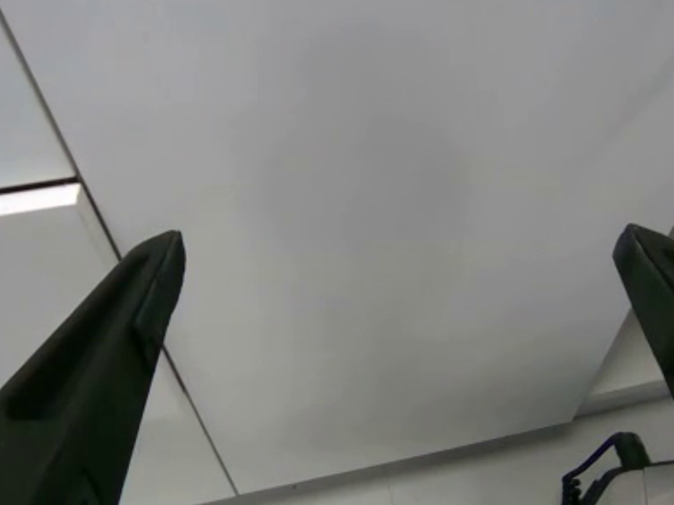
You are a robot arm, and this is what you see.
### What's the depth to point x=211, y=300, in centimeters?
Depth: 36.3 cm.

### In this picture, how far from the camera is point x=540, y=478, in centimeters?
Maybe 69.1 cm.

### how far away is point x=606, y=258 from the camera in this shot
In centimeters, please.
Its depth is about 41.7 cm.

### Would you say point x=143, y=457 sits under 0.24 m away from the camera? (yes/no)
No

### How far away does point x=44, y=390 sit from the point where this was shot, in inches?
3.3 in or so.

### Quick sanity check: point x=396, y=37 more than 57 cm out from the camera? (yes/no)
No

